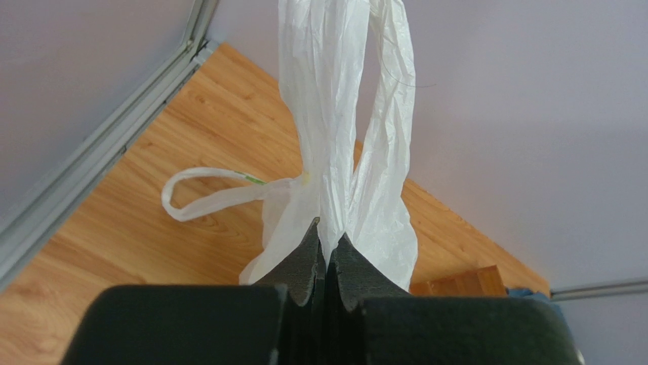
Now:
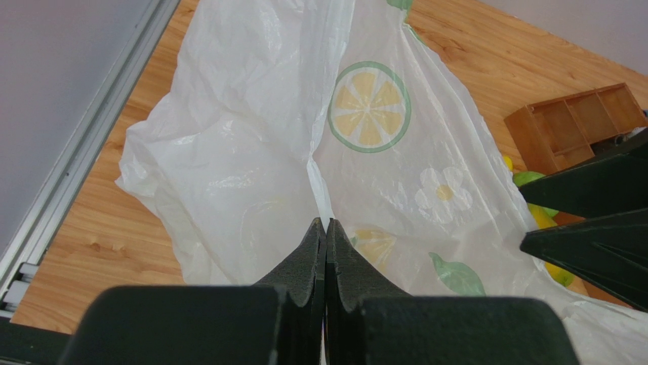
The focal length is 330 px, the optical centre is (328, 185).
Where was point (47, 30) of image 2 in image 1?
out of view
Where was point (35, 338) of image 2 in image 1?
out of view
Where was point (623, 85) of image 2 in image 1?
[495, 267]
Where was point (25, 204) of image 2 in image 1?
out of view
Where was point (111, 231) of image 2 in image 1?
out of view
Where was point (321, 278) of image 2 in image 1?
on the gripper
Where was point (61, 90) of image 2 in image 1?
out of view
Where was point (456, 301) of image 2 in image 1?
on the gripper
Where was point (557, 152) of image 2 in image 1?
hidden
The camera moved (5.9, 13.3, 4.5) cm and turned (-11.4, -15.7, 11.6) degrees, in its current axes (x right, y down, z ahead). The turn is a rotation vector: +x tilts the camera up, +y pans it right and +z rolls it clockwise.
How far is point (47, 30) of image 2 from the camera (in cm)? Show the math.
Same point in image 1: out of view, so can't triangulate
Depth ≈ 33.7 cm
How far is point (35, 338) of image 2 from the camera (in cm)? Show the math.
Same point in image 1: out of view, so can't triangulate
Depth ≈ 32.6 cm
